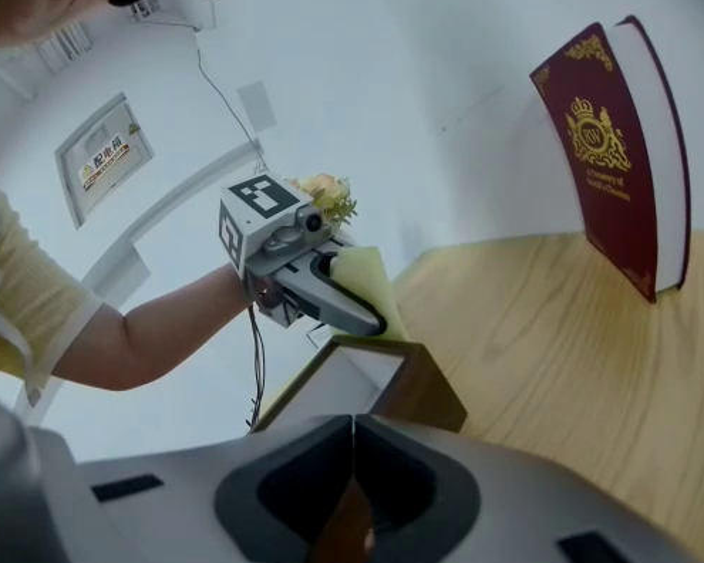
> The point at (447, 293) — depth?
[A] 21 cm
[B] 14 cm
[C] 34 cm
C
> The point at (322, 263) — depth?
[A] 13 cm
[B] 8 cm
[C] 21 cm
C
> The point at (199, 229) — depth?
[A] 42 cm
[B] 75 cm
B
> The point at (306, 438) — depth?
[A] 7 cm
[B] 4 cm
A
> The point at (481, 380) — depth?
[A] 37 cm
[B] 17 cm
B
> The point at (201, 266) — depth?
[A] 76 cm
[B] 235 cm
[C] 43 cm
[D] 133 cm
A
